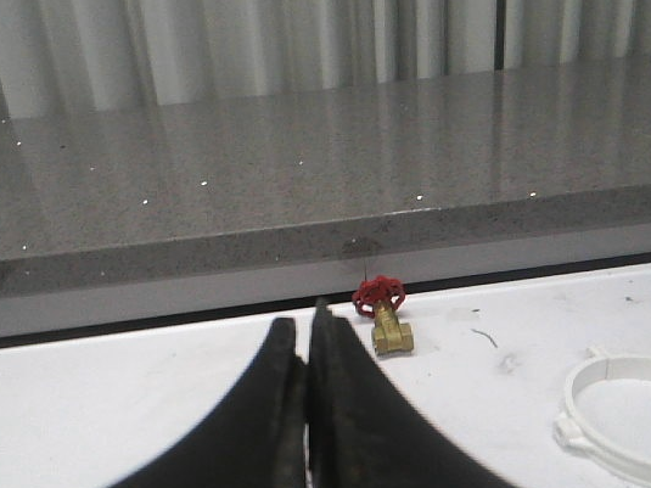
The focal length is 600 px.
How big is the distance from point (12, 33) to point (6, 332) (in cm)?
66.8

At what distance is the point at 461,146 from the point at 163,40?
60.0cm

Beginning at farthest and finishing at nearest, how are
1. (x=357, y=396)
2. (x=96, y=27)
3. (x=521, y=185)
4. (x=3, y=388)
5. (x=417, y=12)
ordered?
(x=417, y=12) > (x=96, y=27) > (x=521, y=185) > (x=3, y=388) > (x=357, y=396)

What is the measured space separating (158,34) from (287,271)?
2.148ft

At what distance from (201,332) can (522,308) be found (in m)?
0.316

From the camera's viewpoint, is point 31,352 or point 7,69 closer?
point 31,352

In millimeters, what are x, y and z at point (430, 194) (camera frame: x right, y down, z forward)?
(109, -52, 625)

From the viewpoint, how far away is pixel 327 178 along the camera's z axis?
0.691m

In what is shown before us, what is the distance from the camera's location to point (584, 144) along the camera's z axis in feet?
2.401

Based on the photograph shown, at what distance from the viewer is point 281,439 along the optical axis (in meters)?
0.078

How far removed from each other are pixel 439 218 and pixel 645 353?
0.211 metres

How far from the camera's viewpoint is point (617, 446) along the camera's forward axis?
1.341 ft

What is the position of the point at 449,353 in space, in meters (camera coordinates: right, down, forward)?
(0.110, 0.097, 0.537)

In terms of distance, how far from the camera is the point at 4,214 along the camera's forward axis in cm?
66.2

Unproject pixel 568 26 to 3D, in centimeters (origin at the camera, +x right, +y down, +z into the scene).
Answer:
(47.8, -42.8, 117.7)

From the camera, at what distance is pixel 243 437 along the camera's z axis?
2.98 inches

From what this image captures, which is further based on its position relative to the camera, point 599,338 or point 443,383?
point 599,338

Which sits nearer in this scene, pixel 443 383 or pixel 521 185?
pixel 443 383

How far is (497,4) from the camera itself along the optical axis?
45.46 inches

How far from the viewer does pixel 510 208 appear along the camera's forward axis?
59.8cm

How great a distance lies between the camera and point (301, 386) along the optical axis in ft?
0.350

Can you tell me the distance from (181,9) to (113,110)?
0.231 m

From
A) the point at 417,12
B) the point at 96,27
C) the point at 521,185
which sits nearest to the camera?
the point at 521,185
